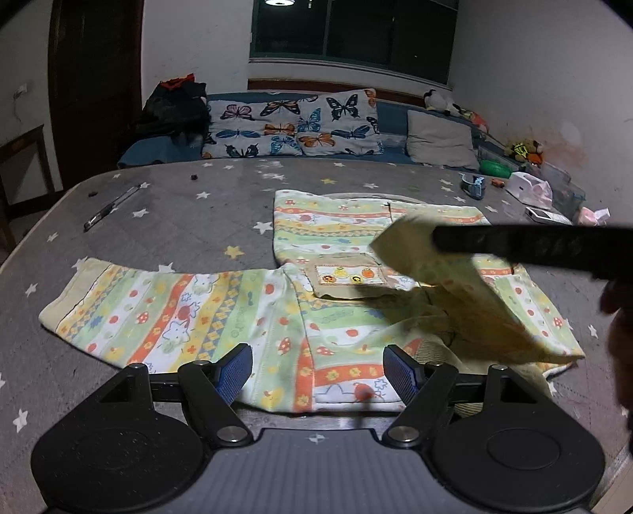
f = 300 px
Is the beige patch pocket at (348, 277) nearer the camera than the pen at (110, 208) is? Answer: Yes.
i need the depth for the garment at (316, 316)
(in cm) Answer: 23.8 cm.
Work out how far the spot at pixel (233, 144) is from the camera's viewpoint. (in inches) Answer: 61.3 in.
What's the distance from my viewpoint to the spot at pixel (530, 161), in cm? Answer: 158.2 cm.
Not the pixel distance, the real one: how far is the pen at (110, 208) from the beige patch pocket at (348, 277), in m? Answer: 0.374 m.
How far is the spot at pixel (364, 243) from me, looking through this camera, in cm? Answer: 34.7 cm.
